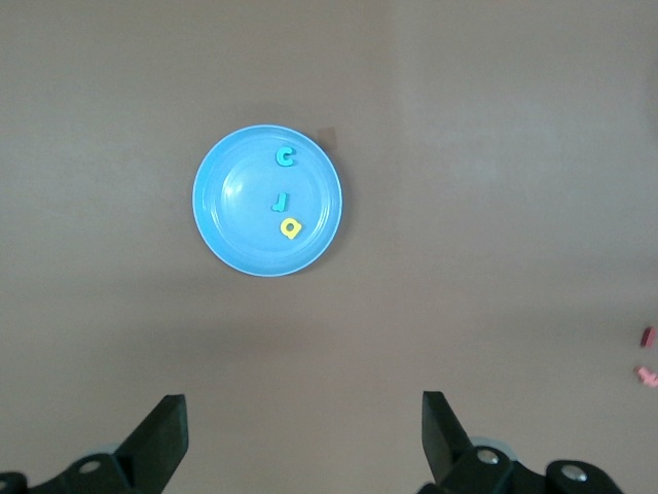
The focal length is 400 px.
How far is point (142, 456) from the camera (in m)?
0.115
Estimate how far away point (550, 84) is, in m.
0.515
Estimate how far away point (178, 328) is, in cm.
57.5
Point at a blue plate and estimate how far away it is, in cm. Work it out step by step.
Pixel: (265, 195)
Endpoints: (213, 147), (320, 254)
Apparent size = √((320 − 213)² + (254 − 147)²) = 151 px
Real size ≈ 19.8 cm
Depth = focal length × real size ÷ apparent size = 400 × 19.8 ÷ 151 = 52.5 cm
